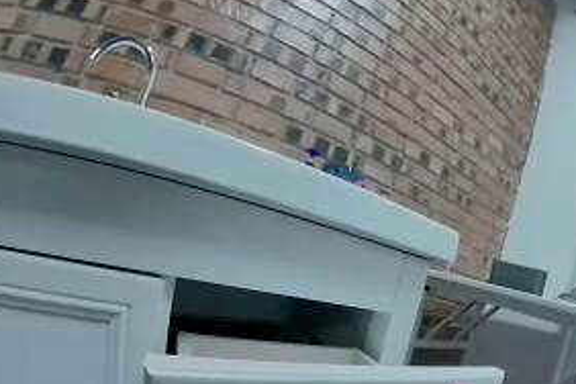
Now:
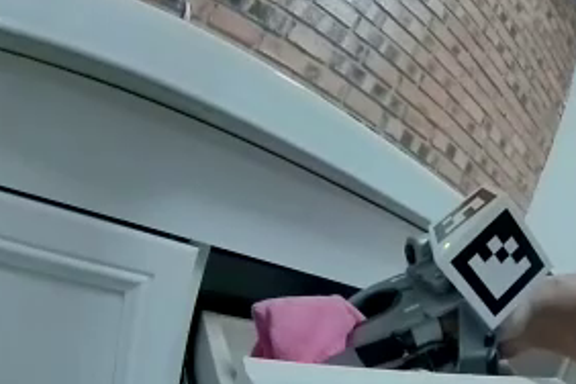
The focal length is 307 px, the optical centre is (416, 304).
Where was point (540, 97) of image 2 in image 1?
[512, 93]
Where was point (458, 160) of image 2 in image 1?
[433, 166]
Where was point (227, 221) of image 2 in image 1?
[189, 253]
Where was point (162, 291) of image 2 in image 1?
[139, 317]
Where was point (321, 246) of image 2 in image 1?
[270, 266]
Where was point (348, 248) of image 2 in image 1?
[295, 265]
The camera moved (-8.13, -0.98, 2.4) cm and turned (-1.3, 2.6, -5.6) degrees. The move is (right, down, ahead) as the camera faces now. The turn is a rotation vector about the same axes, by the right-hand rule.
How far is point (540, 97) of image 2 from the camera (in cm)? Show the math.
In image 1: (512, 93)
Lens distortion: too large to triangulate
Depth by eye ≈ 113.7 cm
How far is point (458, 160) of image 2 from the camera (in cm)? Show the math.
In image 1: (433, 166)
Lens distortion: too large to triangulate
Depth by eye ≈ 97.6 cm
